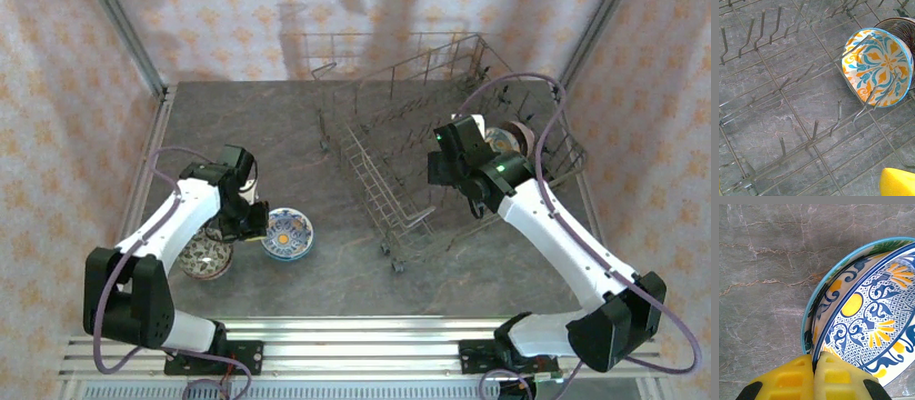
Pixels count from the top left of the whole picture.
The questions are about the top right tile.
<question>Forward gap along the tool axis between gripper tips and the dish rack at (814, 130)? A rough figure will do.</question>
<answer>207 mm</answer>
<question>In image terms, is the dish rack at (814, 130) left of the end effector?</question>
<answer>Nope</answer>
